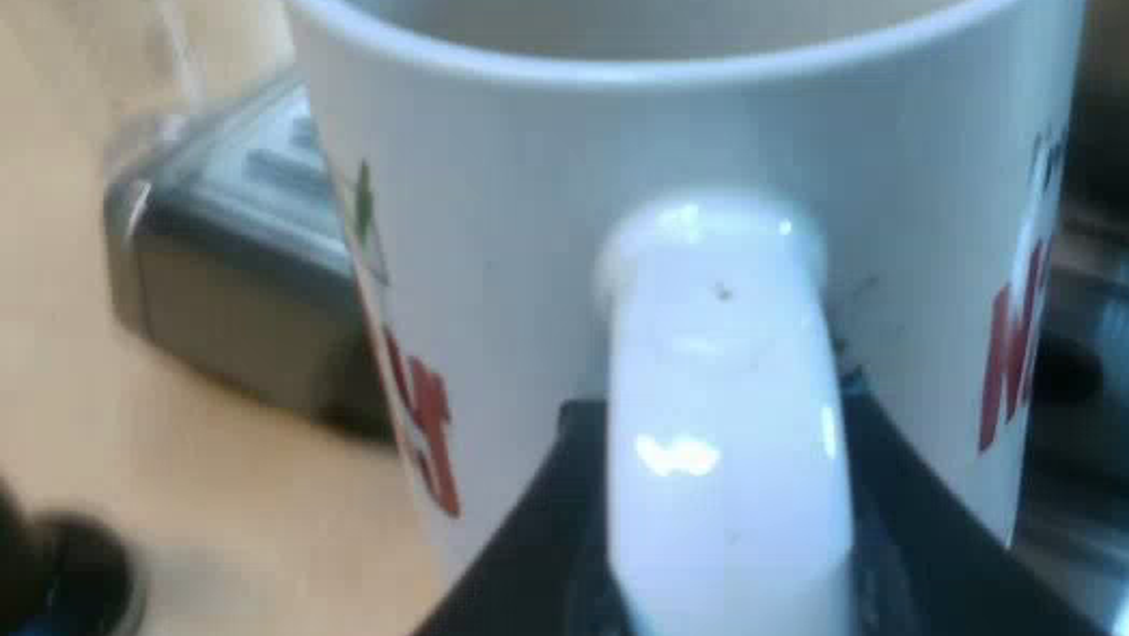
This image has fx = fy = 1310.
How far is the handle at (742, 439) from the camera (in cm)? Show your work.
Actual size ≈ 1.7 cm
Endpoints: (609, 444), (844, 436)
Size in pixels = √((844 − 609)² + (444 − 436)²) = 235 px
Depth = focal length × actual size ÷ size in pixels = 1310 × 1.7 ÷ 235 = 9.5 cm
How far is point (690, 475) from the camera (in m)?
0.090
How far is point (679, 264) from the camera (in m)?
0.110
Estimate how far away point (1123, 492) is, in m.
0.229
